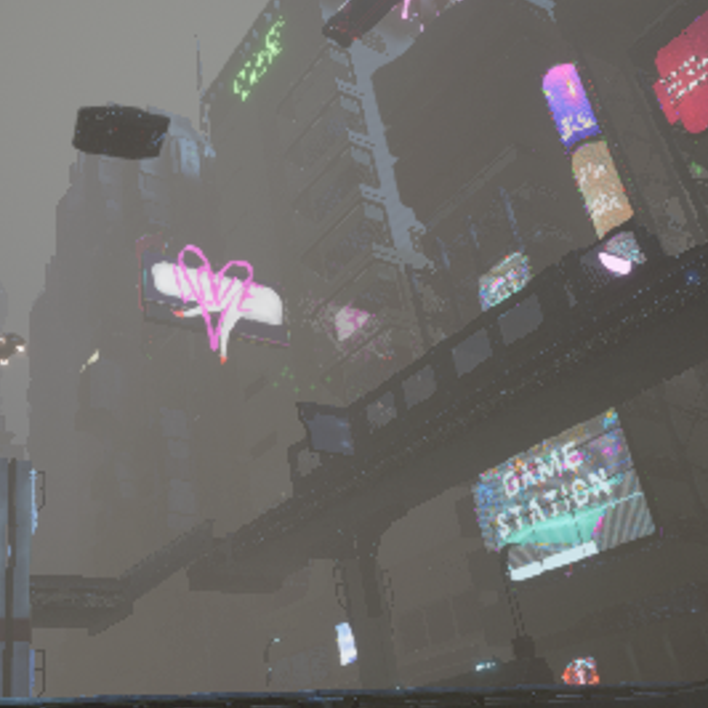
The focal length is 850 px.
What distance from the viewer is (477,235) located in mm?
51472

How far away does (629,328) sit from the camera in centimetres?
3130

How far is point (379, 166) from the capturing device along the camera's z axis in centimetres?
7392

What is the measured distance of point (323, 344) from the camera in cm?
7078

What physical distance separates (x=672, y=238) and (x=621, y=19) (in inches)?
666

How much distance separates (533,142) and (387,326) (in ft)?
57.7

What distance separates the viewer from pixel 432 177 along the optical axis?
185ft

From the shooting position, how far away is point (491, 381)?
35.4 metres

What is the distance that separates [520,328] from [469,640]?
19863 mm

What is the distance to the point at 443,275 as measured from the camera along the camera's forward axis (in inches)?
2041

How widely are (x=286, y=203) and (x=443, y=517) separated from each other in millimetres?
35704

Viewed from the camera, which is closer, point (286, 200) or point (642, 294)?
point (642, 294)

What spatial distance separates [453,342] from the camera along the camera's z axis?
37.6 meters

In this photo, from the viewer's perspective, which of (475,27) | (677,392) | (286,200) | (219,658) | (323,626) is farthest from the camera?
(286,200)

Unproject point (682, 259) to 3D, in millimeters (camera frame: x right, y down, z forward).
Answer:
(10514, -3078, 29918)

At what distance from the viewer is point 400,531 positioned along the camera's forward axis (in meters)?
59.6

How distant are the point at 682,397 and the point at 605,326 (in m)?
16.4

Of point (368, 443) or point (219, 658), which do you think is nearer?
point (368, 443)

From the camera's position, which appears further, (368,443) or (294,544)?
(294,544)

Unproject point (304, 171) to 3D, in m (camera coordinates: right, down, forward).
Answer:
(-4.95, -16.55, 77.88)

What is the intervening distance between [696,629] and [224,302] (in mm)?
45505

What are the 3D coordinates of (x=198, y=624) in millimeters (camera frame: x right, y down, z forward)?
(-14720, 25007, 77036)

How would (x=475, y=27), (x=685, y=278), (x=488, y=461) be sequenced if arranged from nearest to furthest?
(x=685, y=278) < (x=488, y=461) < (x=475, y=27)
